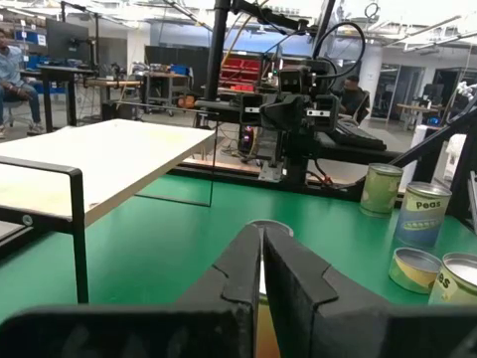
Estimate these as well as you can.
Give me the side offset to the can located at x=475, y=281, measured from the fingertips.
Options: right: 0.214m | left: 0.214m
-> right: 0.214m
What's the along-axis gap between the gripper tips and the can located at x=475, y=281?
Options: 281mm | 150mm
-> 150mm
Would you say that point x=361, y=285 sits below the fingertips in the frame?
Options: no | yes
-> yes
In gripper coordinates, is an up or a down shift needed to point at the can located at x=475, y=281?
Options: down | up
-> down
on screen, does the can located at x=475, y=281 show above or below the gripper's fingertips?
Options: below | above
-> below
